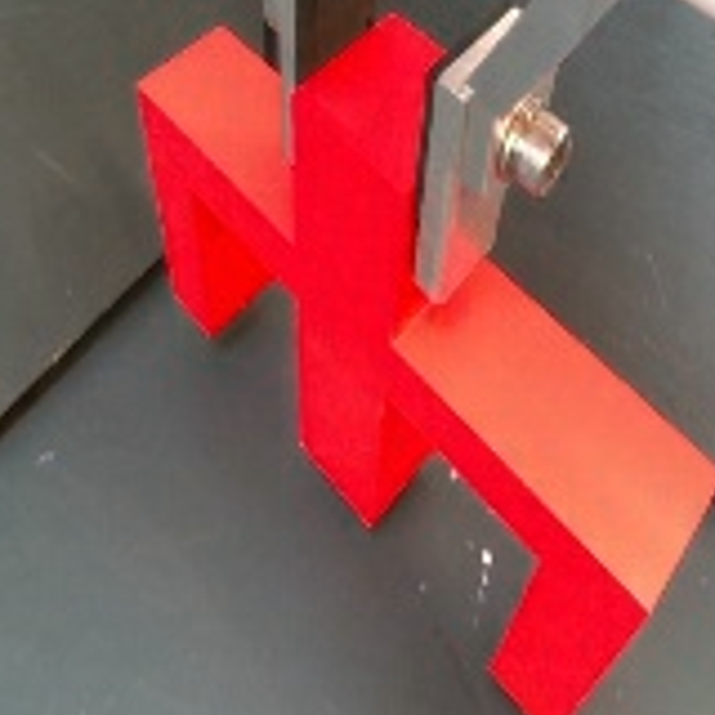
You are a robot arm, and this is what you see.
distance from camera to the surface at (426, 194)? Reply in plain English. From where the picture was taken, the surface at (426, 194) is about 128 mm away.
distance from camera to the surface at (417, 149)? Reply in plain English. From where the picture was taken, the surface at (417, 149) is about 136 mm away.
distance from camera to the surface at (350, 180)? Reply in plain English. From where the picture was taken, the surface at (350, 180) is about 141 mm away.
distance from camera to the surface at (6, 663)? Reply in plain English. From where the picture was taken, the surface at (6, 663) is about 194 mm away.
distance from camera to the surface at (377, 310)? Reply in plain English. From where the picture was taken, the surface at (377, 310) is about 155 mm away.
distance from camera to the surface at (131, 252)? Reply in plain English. From where the picture was taken, the surface at (131, 252) is about 249 mm away.
